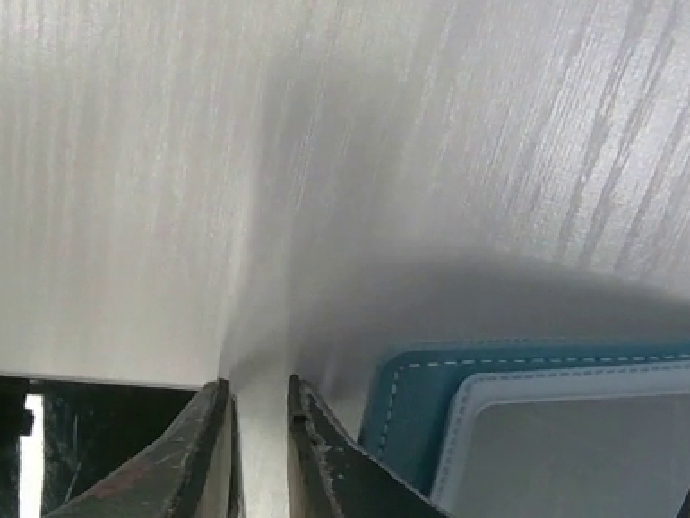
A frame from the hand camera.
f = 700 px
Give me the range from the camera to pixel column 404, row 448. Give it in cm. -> 14.9 cm
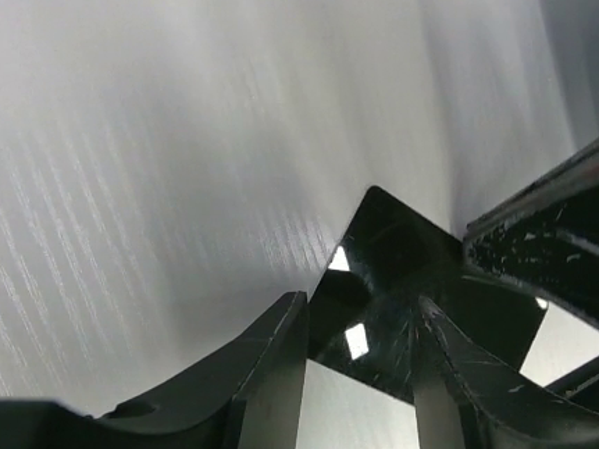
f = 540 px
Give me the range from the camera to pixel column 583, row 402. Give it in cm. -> 19.8 cm
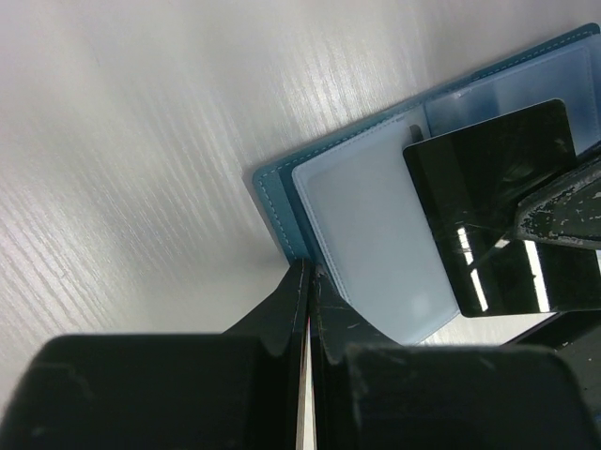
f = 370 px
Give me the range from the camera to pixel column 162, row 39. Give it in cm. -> 12.1 cm
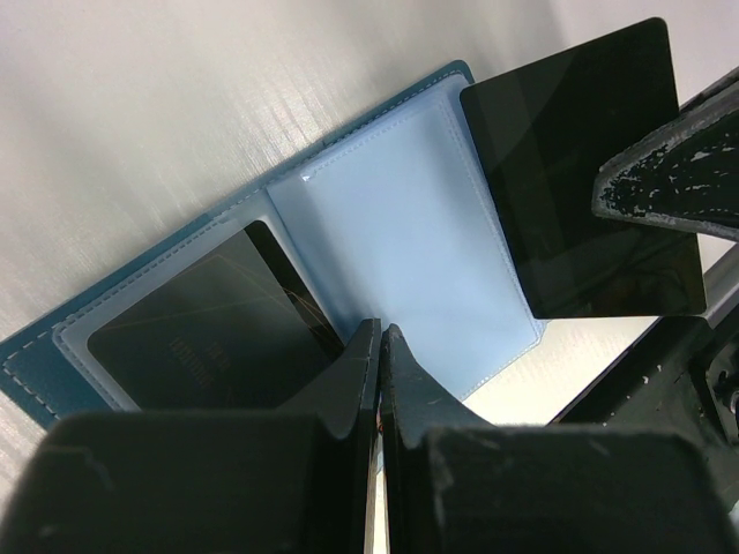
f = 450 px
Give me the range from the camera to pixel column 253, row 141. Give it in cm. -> 13.0 cm
